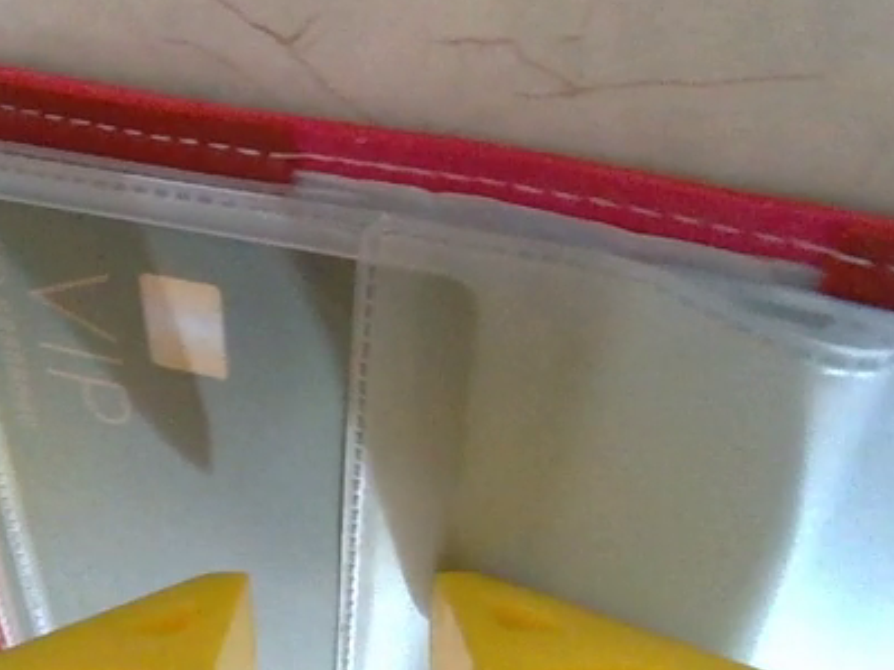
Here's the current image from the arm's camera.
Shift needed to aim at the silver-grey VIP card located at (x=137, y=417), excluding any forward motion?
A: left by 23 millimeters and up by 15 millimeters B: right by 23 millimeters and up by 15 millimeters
A
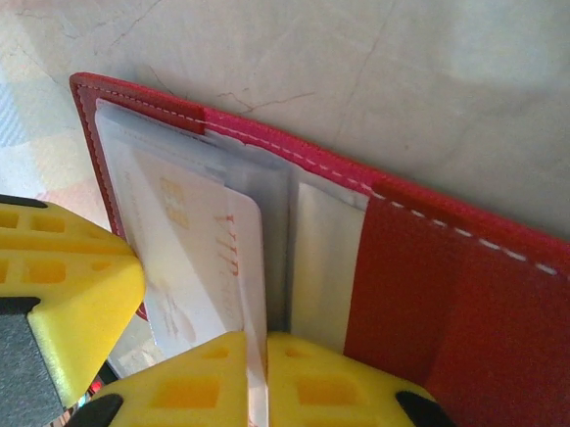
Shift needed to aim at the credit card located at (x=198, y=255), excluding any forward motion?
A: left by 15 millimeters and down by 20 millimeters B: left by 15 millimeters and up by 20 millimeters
B
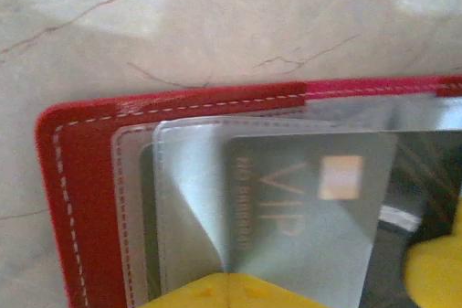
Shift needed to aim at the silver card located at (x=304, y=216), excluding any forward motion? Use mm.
Right by 19 millimeters and up by 19 millimeters
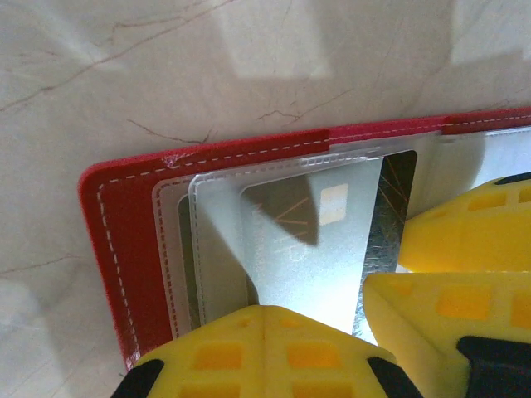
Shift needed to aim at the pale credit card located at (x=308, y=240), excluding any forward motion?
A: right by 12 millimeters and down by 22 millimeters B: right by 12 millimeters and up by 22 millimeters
B
